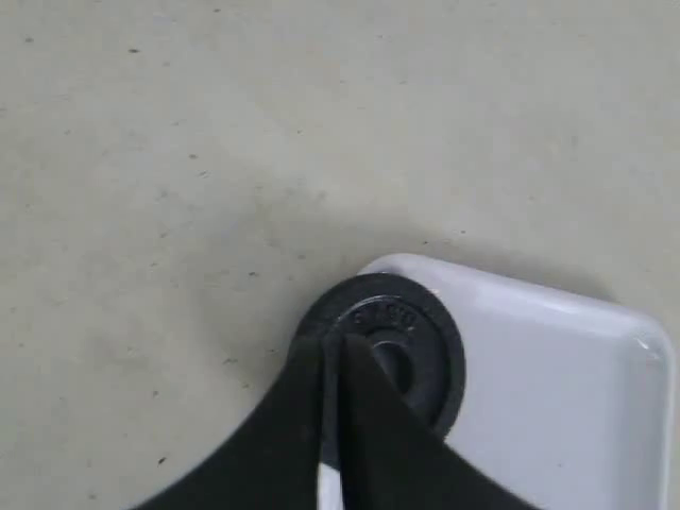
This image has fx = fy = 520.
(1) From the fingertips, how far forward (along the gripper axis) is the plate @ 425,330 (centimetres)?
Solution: about 12.0 centimetres
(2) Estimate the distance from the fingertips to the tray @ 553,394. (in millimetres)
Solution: about 214 millimetres
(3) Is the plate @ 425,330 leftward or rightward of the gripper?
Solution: right
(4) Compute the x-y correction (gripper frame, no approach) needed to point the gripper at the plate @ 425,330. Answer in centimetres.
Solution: 4.4 centimetres right; 6.2 centimetres down
